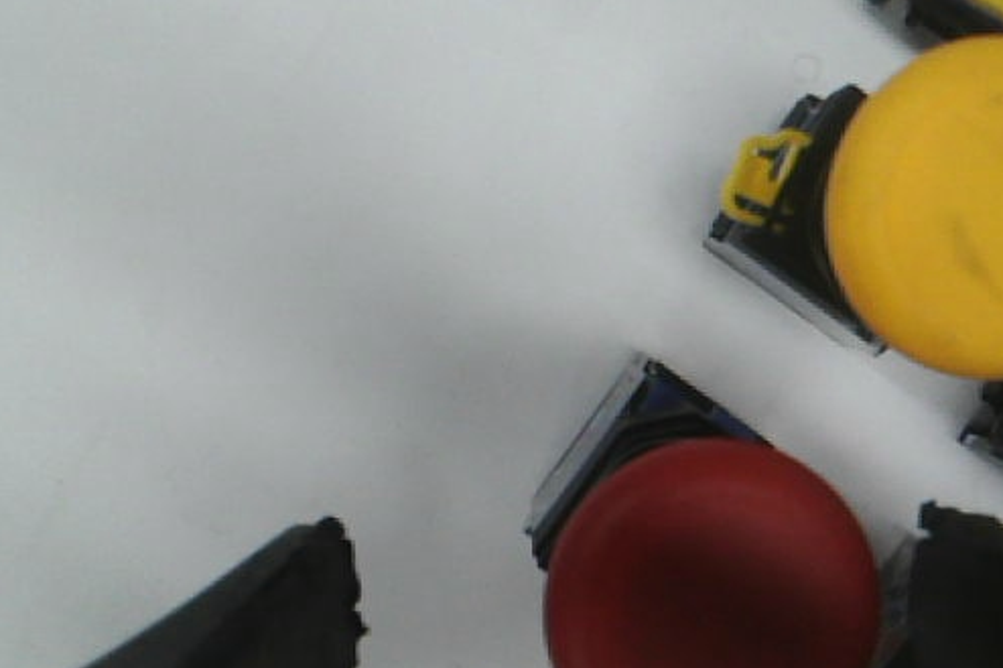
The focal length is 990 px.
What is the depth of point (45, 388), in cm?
17.4
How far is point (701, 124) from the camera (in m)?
0.181
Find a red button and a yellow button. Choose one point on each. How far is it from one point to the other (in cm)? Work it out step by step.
Red button: pixel (715, 587), depth ≈ 11.0 cm
Yellow button: pixel (993, 195), depth ≈ 11.0 cm
Gap across the image ≈ 5.3 cm
Depth gap = 11.0 − 11.0 = 0.0 cm
Straight-line distance = √(gap across the image² + depth gap²) = √(5.3² + 0.0²) = 5.3 cm
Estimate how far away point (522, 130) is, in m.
0.178
